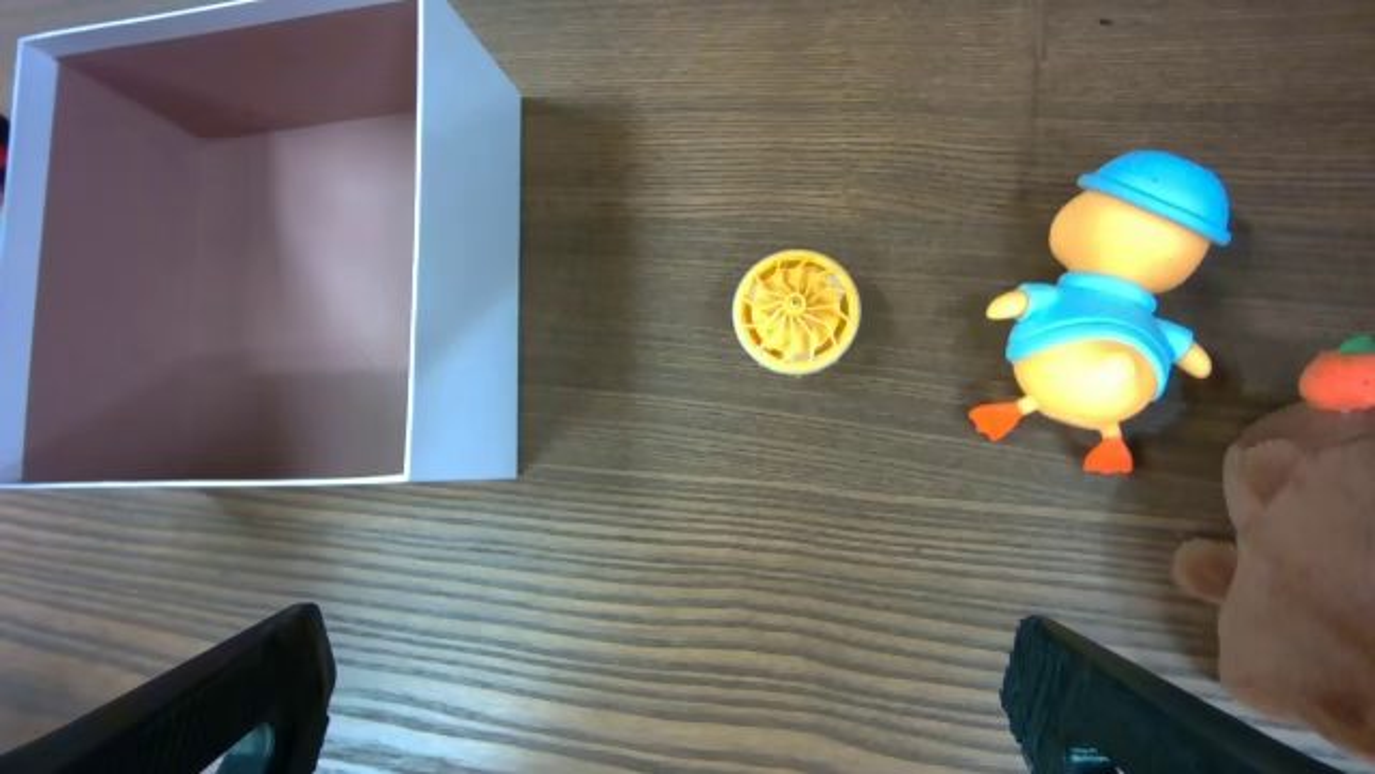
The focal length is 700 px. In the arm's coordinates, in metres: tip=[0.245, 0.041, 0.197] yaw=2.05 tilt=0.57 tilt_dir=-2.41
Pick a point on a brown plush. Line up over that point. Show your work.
Brown plush: at (1292, 579)
Going straight down, the gripper lands at: (761, 524)
Offset right in the image ≈ 0.173 m
Offset up in the image ≈ -0.011 m
Image right, in the arm's axes = (cos(yaw), sin(yaw)) = (cos(2.05), sin(2.05)) = (-0.461, 0.887)
Image up, in the arm's axes = (-sin(yaw), cos(yaw)) = (-0.887, -0.461)
Move = offset right × image right + offset up × image up = 0.173 × (-0.461, 0.887) + (-0.011) × (-0.887, -0.461) = (-0.070, 0.159) m
Goal = tip + move = (0.245, 0.041) + (-0.070, 0.159) = (0.175, 0.200) m
Distance to move = √((-0.070)² + 0.159²) = 0.174 m
Lined up already (within 0.02 m)? 0.174 ≥ 0.02, so no
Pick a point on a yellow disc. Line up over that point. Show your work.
Yellow disc: at (795, 310)
Going straight down, the gripper lands at: (761, 524)
Offset right in the image ≈ 0.016 m
Offset up in the image ≈ 0.087 m
Image right, in the arm's axes = (cos(yaw), sin(yaw)) = (cos(2.05), sin(2.05)) = (-0.461, 0.887)
Image up, in the arm's axes = (-sin(yaw), cos(yaw)) = (-0.887, -0.461)
Move = offset right × image right + offset up × image up = 0.016 × (-0.461, 0.887) + 0.087 × (-0.887, -0.461) = (-0.085, -0.026) m
Goal = tip + move = (0.245, 0.041) + (-0.085, -0.026) = (0.160, 0.015) m
Distance to move = √((-0.085)² + (-0.026)²) = 0.089 m
Lined up already (within 0.02 m)? 0.089 ≥ 0.02, so no
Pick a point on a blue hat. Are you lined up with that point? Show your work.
Blue hat: at (1156, 181)
Going straight down, the gripper lands at: (761, 524)
Offset right in the image ≈ 0.142 m
Offset up in the image ≈ 0.124 m
Image right, in the arm's axes = (cos(yaw), sin(yaw)) = (cos(2.05), sin(2.05)) = (-0.461, 0.887)
Image up, in the arm's axes = (-sin(yaw), cos(yaw)) = (-0.887, -0.461)
Move = offset right × image right + offset up × image up = 0.142 × (-0.461, 0.887) + 0.124 × (-0.887, -0.461) = (-0.175, 0.069) m
Goal = tip + move = (0.245, 0.041) + (-0.175, 0.069) = (0.070, 0.110) m
Distance to move = √((-0.175)² + 0.069²) = 0.188 m
Lined up (within 0.02 m)? 0.188 ≥ 0.02, so no
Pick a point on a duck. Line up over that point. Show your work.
Duck: at (1096, 351)
Going straight down, the gripper lands at: (761, 524)
Offset right in the image ≈ 0.120 m
Offset up in the image ≈ 0.065 m
Image right, in the arm's axes = (cos(yaw), sin(yaw)) = (cos(2.05), sin(2.05)) = (-0.461, 0.887)
Image up, in the arm's axes = (-sin(yaw), cos(yaw)) = (-0.887, -0.461)
Move = offset right × image right + offset up × image up = 0.120 × (-0.461, 0.887) + 0.065 × (-0.887, -0.461) = (-0.113, 0.076) m
Goal = tip + move = (0.245, 0.041) + (-0.113, 0.076) = (0.132, 0.117) m
Distance to move = √((-0.113)² + 0.076²) = 0.136 m
Lined up already (within 0.02 m)? 0.136 ≥ 0.02, so no
